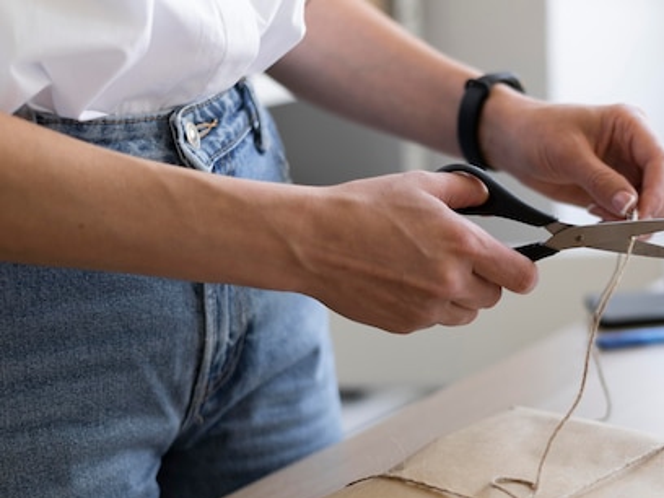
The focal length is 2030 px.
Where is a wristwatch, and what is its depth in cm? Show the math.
Location: (476, 113)
Edges: (464, 158), (492, 74)
Apparent size = sqrt((492 - 464)**2 + (158 - 74)**2) = 89 px
Physical size ~ 5.8 cm
Depth = focal length * physical size / apparent size = 2030 * 5.8 / 89 = 132.3 cm
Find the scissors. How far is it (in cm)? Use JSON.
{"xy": [567, 231], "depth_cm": 116.6}
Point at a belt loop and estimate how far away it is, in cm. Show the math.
Location: (254, 113)
Edges: (244, 78), (262, 152)
Apparent size = sqrt((262 - 244)**2 + (152 - 78)**2) = 76 px
Physical size ~ 4.7 cm
Depth = focal length * physical size / apparent size = 2030 * 4.7 / 76 = 125.5 cm
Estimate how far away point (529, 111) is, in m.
1.313
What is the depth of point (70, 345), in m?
1.131
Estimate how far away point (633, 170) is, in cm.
131.1
